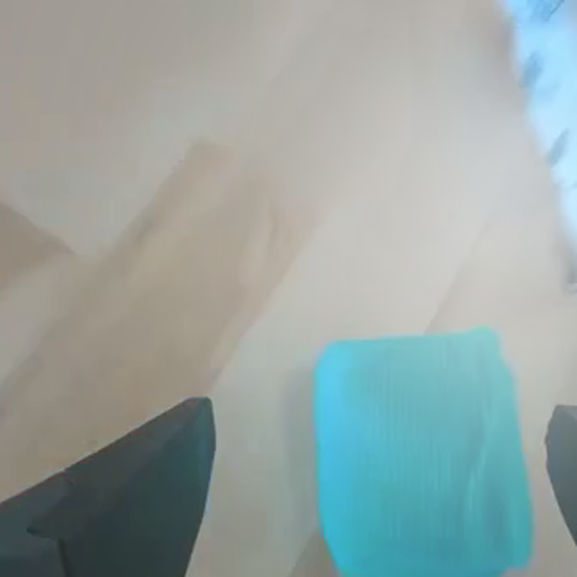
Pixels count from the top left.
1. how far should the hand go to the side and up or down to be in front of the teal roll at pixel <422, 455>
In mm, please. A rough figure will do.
right by 9, down by 12
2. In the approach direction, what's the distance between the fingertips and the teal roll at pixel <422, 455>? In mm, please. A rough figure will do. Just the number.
8
